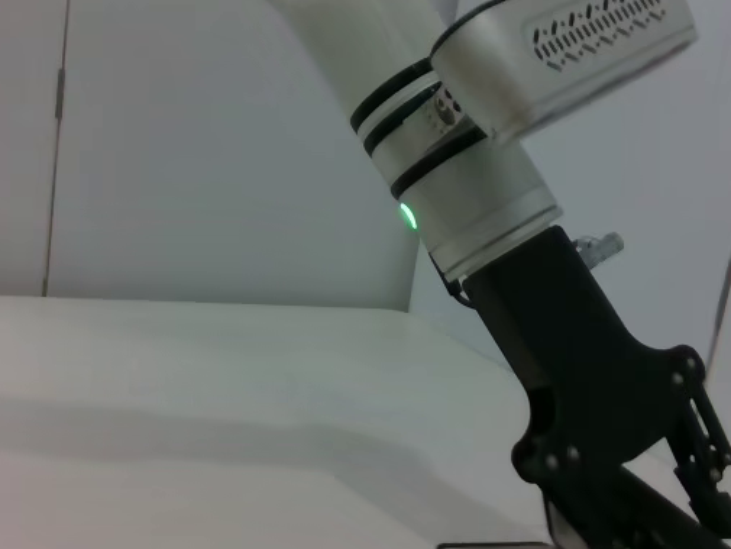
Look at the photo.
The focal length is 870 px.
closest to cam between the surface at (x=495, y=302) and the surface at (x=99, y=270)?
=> the surface at (x=495, y=302)
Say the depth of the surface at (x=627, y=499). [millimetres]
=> 354 mm
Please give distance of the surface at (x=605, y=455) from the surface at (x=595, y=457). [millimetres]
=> 4 mm
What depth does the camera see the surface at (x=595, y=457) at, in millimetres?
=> 350 mm
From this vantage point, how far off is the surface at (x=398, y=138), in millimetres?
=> 375 mm
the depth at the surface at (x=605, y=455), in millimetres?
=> 350 mm
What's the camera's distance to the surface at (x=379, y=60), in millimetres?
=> 381 mm
